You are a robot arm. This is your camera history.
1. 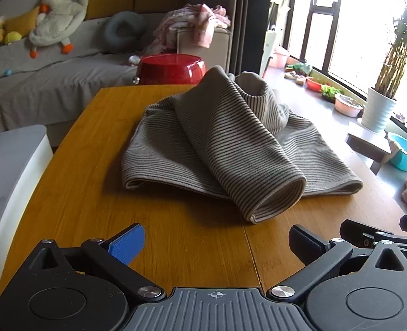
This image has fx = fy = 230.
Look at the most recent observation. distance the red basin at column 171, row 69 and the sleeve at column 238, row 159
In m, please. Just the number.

0.534

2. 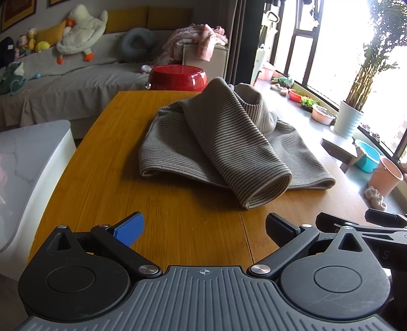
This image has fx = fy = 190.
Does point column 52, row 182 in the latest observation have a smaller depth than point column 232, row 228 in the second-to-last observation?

No

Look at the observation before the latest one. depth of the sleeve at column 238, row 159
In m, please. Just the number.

0.251

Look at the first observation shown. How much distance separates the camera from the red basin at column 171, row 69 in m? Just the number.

0.669

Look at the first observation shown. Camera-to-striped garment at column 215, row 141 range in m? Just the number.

0.266

